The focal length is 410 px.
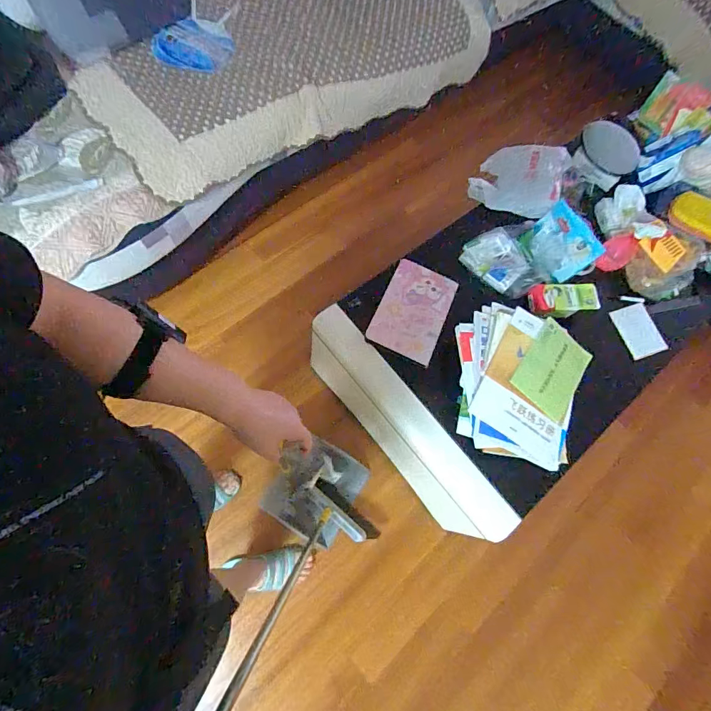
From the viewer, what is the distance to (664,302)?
48.11 inches

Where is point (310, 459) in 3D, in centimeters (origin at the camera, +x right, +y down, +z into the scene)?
(-14.6, 33.4, 131.1)

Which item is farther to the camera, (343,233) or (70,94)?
(343,233)

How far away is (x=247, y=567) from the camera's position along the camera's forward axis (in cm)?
120.5

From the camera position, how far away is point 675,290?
1216 mm

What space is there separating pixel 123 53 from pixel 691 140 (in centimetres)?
174.6

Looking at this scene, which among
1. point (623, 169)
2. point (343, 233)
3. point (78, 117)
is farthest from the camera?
point (343, 233)

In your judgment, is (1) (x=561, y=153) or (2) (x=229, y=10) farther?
(2) (x=229, y=10)

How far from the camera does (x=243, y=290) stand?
5.076 ft

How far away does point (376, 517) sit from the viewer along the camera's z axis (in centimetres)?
130.6

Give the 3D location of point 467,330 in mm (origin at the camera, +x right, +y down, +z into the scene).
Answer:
(276, -61, 1007)

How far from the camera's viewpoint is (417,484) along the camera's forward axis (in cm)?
128.9

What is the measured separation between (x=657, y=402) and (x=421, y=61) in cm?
160.8

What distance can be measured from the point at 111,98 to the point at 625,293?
162.7 centimetres

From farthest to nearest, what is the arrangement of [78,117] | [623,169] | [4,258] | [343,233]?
[343,233], [623,169], [78,117], [4,258]

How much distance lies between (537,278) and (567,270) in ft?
0.250

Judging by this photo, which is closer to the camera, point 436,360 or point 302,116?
point 436,360

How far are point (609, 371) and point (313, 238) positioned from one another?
113.4 centimetres

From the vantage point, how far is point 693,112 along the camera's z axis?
1.263 m

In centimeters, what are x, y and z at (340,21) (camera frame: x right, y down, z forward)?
(-5.0, -115.2, 140.3)

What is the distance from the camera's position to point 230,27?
4.487 feet

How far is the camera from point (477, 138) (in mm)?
1929

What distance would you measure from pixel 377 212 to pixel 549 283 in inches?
33.77
